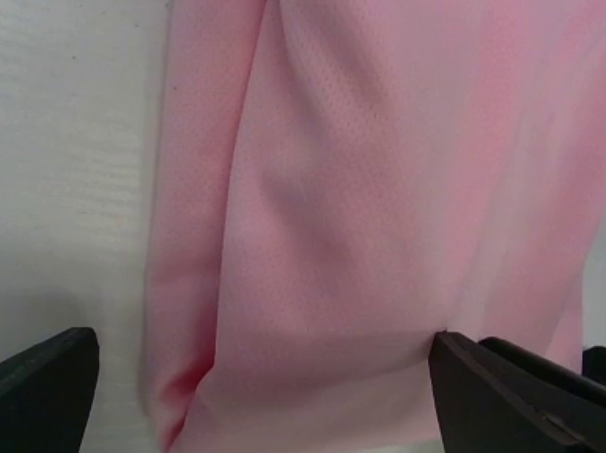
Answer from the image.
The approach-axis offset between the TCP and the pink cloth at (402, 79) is 3 centimeters.
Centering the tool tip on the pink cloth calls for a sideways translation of 3 centimeters right.
